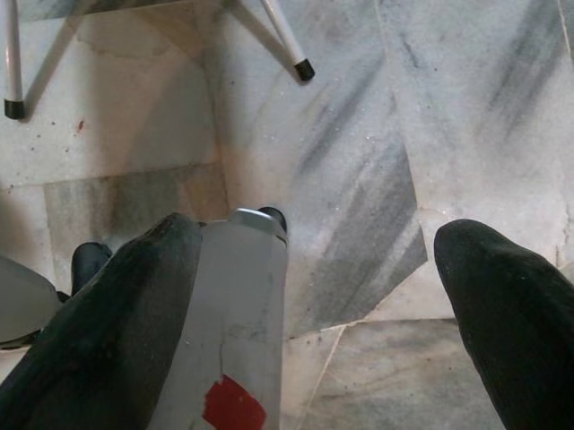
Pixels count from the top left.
Work out how far the spot at column 373, row 337 is from the camera's viewpoint. In m, please. Leave out the unit.
=> 0.636
Work out how far the spot at column 158, row 189 is from the camera's viewpoint. In m, please. Leave out the unit.
=> 0.636
Work out how far the spot at column 413, row 366 is from the camera's viewpoint. In m, please. Leave out the unit.
=> 0.637
Work out how far the spot at column 387, row 236 is from the camera's viewpoint. In m, please. Leave out the unit.
=> 0.639
Work out how far the spot at column 47, row 212 is from the camera's viewpoint. In m, please. Leave out the unit.
=> 0.634
